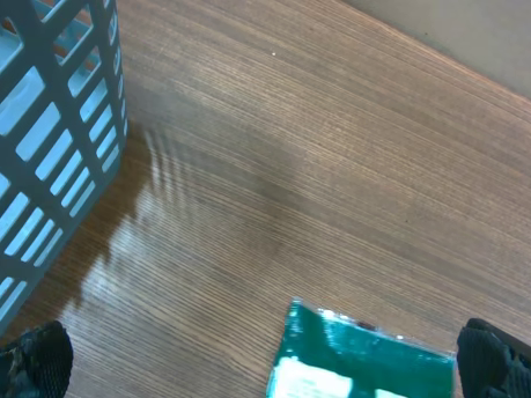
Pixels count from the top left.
Question: What's the planar correction from the current tool axis to the grey plastic lattice basket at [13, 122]?
Answer: The move is 9.9 centimeters to the left and 3.9 centimeters up.

Question: How far ahead of the fingertips, along the approach axis, is the grey plastic lattice basket?
Answer: Still 7.4 centimeters.

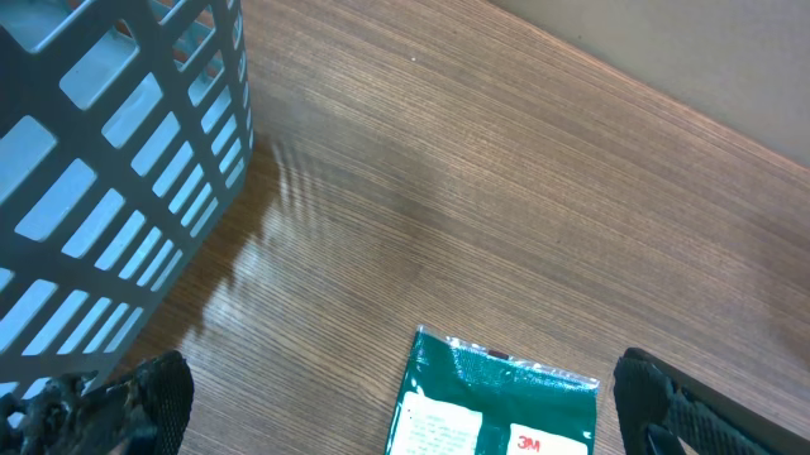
Question: What's the planar correction from the current tool axis to the grey plastic lattice basket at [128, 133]?
Answer: The move is 9.9 centimeters to the left and 3.9 centimeters up.

Question: How far ahead of the fingertips, along the approach axis, is the grey plastic lattice basket?
Answer: Still 7.5 centimeters.

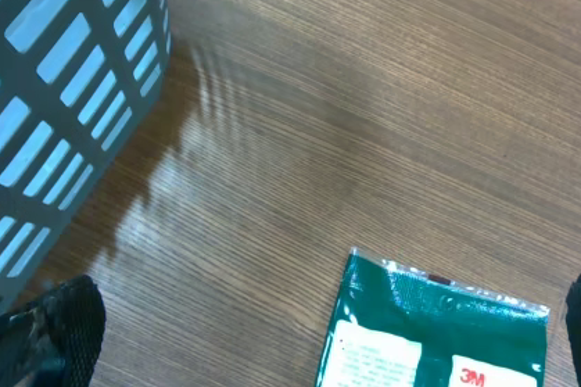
Question: What's the planar correction from the current tool axis to the grey plastic lattice basket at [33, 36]?
Answer: The move is 9.8 centimeters to the left and 3.9 centimeters up.

Question: How far ahead of the fingertips, along the approach axis, is the grey plastic lattice basket?
Answer: Still 7.3 centimeters.

